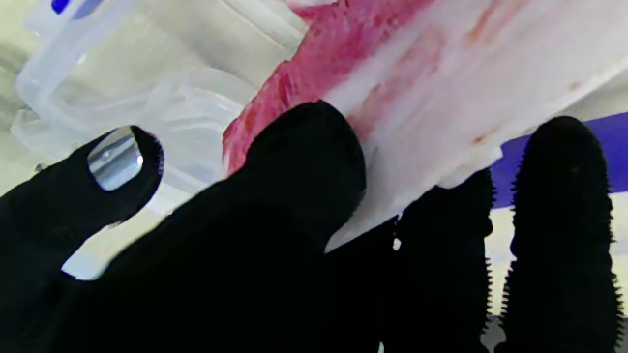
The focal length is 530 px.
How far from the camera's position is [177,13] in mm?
208

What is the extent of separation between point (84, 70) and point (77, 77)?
0.041ft

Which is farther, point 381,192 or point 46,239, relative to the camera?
point 46,239

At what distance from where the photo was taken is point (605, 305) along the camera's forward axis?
0.343 ft

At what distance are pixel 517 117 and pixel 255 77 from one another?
0.155m

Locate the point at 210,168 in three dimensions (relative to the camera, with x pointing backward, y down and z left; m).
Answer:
(-0.327, -0.005, 0.060)

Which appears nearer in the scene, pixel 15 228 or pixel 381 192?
pixel 381 192

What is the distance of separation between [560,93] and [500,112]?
0.036ft

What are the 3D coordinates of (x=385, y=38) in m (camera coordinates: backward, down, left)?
(-0.113, -0.030, -0.016)

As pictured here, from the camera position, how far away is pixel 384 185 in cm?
11.0

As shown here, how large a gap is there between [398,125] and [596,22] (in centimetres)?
4.1

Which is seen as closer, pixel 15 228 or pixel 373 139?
pixel 373 139

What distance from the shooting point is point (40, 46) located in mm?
261

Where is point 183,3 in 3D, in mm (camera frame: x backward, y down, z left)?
(-202, -64, 47)

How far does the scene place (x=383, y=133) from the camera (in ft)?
0.362

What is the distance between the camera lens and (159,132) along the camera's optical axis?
0.996 feet

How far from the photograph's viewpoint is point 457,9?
0.101m

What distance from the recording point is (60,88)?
0.964ft

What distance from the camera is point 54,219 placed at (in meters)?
0.162

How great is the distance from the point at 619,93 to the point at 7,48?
10.77 inches
